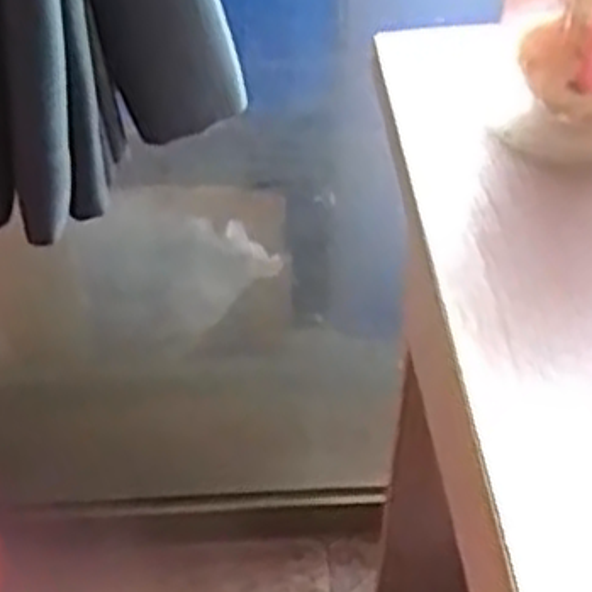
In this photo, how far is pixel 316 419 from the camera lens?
58.29 inches

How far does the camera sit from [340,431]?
4.858 ft

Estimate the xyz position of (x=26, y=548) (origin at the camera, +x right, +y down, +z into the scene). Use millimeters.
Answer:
(-294, 276, 1247)

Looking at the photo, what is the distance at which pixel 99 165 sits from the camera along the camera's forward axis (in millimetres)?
705

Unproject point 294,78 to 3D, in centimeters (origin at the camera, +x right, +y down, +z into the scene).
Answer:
(-0.3, -20.2, 110.9)

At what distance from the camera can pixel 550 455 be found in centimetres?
46.3

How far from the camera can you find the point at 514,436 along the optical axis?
0.465 m

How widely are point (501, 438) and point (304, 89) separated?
0.714m

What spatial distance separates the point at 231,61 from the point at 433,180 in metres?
0.192

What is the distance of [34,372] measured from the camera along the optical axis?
1.429 metres

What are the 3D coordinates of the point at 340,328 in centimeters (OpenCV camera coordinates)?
(5.2, 3.9, 141.0)

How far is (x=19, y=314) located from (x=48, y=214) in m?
0.699

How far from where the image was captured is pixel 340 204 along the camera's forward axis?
126.6cm

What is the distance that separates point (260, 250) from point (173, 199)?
130 mm

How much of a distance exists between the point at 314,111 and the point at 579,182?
0.603 metres

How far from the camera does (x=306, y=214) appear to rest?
4.235ft

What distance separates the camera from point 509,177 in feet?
1.912

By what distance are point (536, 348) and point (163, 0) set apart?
0.286m
